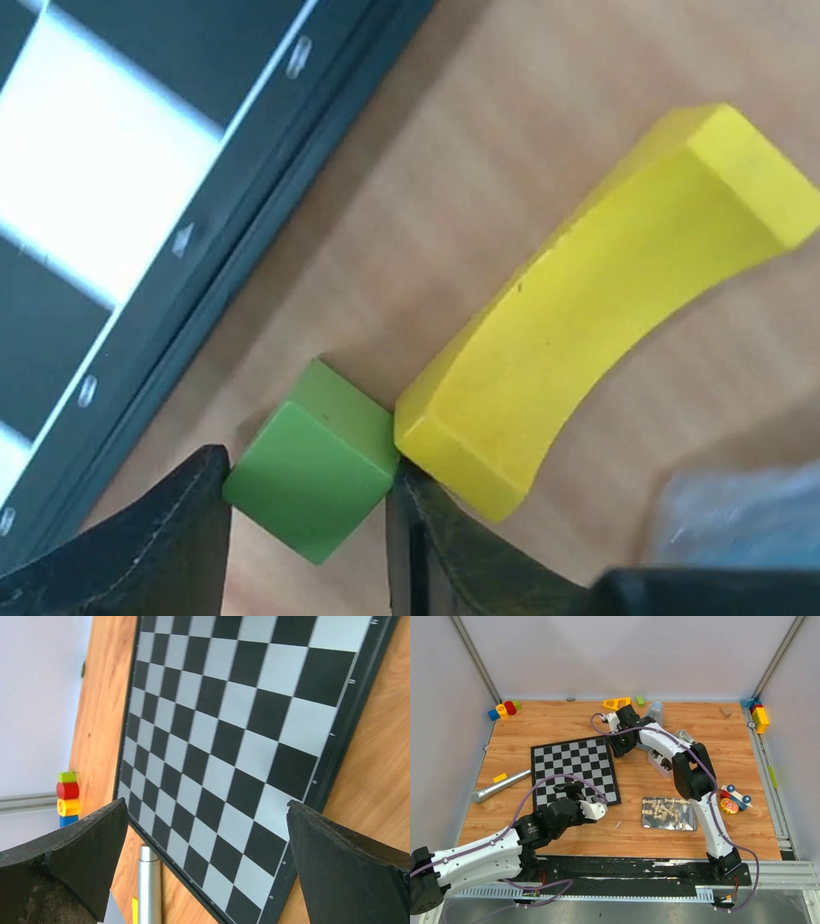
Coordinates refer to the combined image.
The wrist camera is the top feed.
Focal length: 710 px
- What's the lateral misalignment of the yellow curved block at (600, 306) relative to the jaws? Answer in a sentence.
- Centering the tool tip on the yellow curved block at (600, 306) calls for a sideways translation of 51 mm to the right.
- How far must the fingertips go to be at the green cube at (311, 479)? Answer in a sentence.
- The distance separating the green cube at (311, 479) from the fingertips is 19 mm.
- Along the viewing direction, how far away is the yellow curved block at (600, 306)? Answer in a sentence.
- The distance between the lens and the yellow curved block at (600, 306) is 120 mm.
